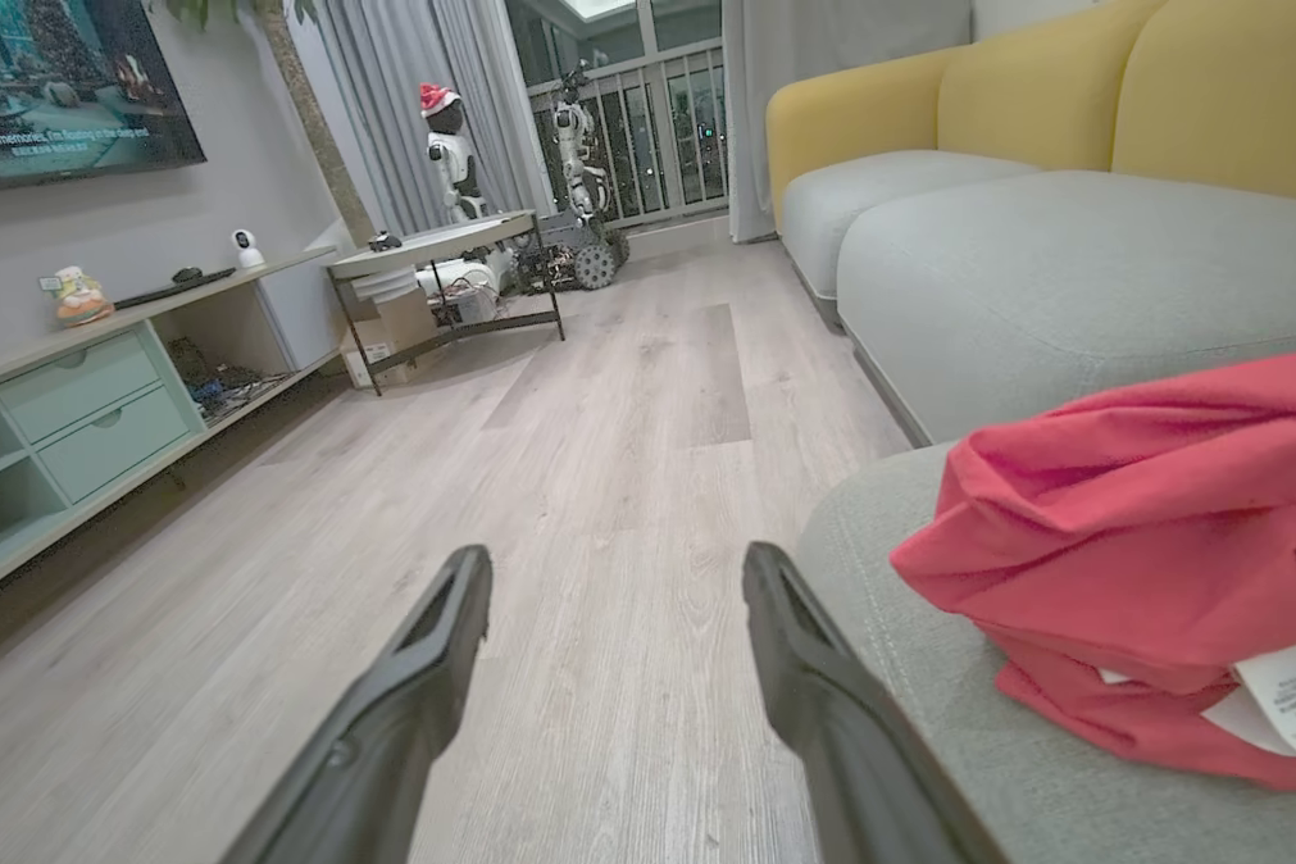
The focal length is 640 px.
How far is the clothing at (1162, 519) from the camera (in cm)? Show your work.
True size: about 14.2 cm
Endpoints: (1162, 381), (1162, 763)
Apparent size = 763 - 381 = 382 px
Distance from the camera = focal length * true size / apparent size = 640 * 14.2 / 382 = 23.8 cm
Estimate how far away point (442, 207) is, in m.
3.381
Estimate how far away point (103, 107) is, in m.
1.851
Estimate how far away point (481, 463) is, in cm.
155.5
